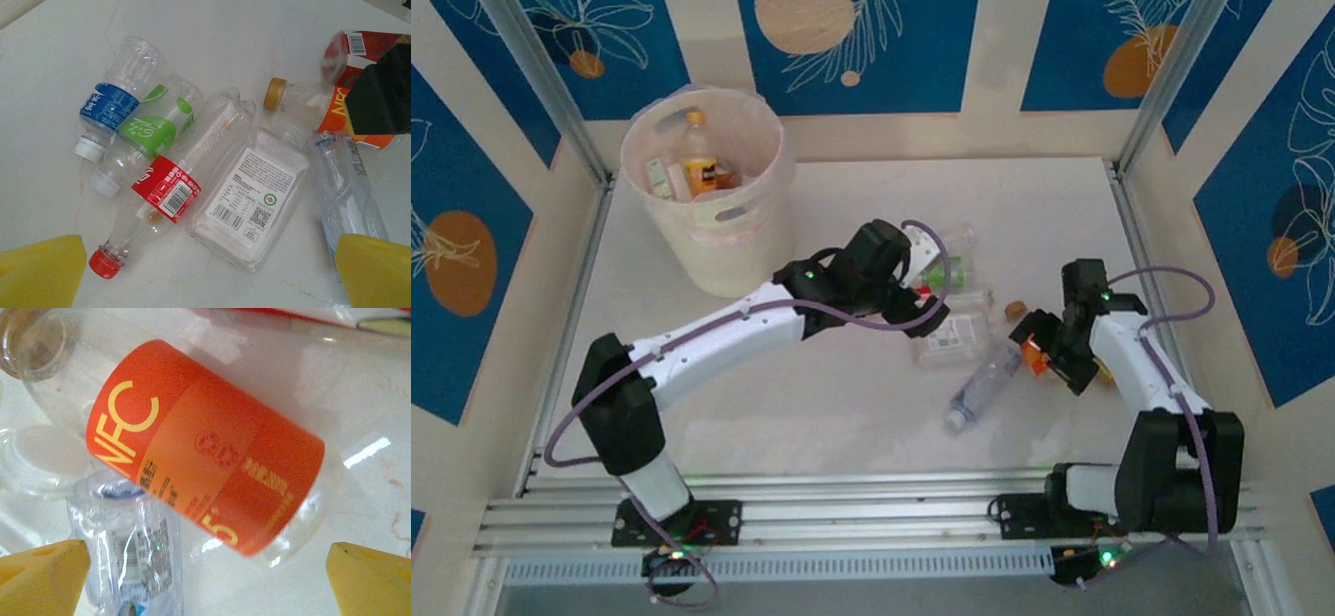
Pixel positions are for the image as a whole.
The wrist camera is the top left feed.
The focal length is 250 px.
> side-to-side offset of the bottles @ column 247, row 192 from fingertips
Close to 3.9 centimeters right.
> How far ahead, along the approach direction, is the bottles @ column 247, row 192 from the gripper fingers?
About 14.4 centimeters, forward only.
